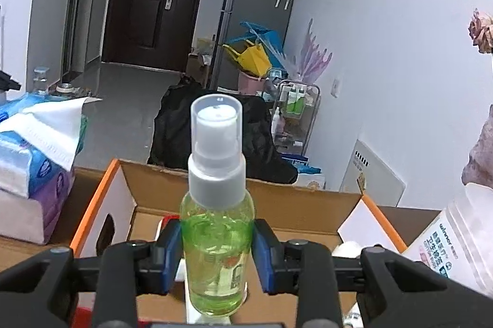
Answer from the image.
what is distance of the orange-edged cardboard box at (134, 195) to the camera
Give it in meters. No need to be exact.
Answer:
~0.43 m.
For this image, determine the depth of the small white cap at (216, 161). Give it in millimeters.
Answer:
~120 mm.
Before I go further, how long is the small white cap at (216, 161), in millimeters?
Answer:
~41 mm.
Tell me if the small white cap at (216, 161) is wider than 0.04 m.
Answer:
No.
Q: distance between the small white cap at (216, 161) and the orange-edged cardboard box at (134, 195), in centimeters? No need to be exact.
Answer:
~34 cm.
